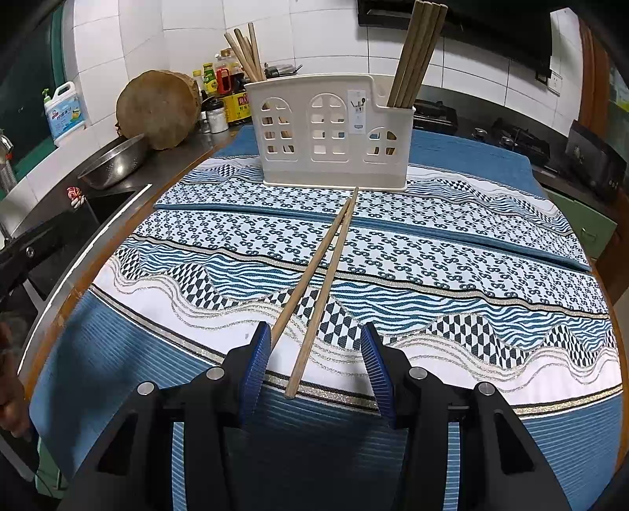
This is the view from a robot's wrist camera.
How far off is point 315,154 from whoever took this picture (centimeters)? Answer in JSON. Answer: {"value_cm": 26}
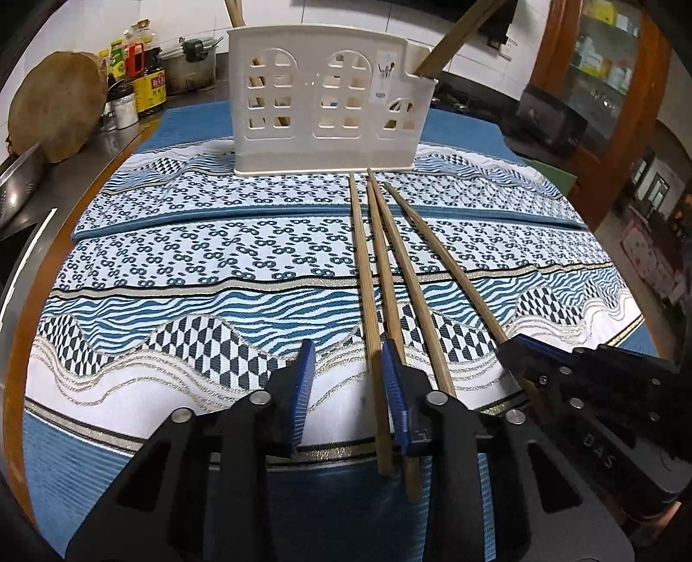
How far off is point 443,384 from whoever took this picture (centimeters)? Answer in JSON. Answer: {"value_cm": 13}
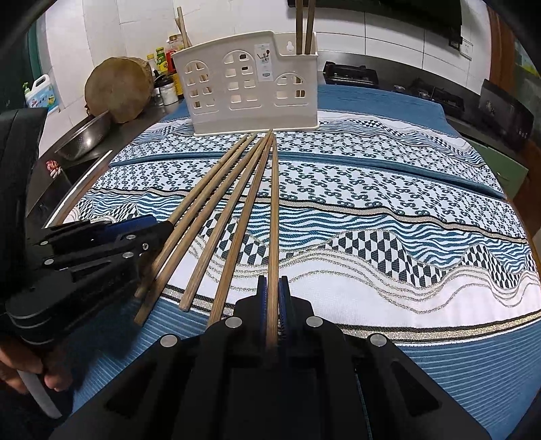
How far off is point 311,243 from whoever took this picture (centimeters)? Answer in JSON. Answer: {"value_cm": 15}
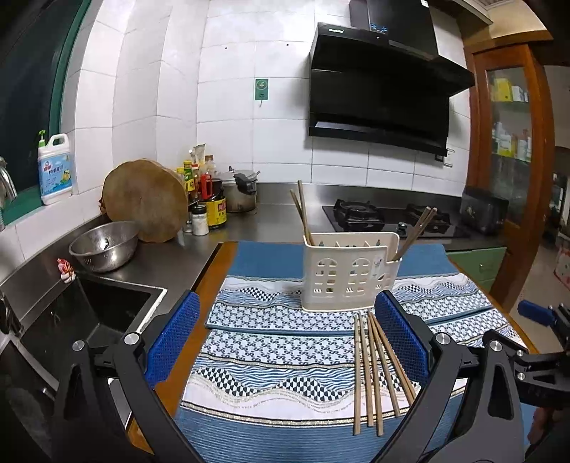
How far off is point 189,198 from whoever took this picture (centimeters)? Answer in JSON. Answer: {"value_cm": 76}
